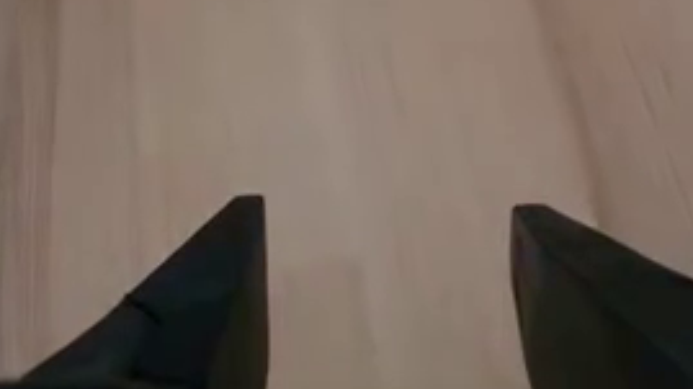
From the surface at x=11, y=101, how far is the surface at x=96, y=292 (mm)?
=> 57 mm
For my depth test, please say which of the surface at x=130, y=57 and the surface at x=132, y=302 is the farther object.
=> the surface at x=130, y=57
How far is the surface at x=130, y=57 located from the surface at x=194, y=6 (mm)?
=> 20 mm
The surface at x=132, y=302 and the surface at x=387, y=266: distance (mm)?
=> 96 mm
